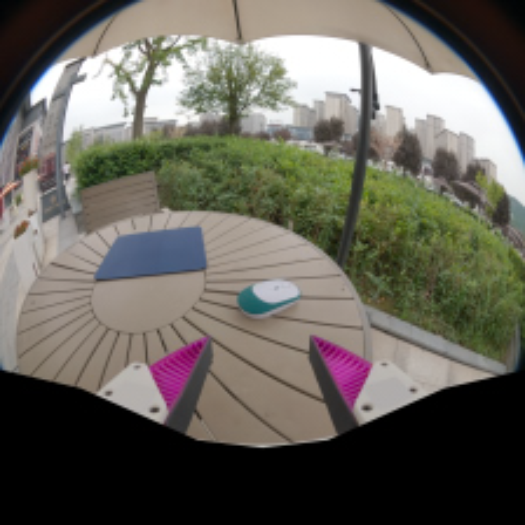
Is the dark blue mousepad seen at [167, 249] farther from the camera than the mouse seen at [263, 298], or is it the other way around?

dark blue mousepad

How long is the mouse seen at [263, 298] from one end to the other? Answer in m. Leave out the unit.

0.095

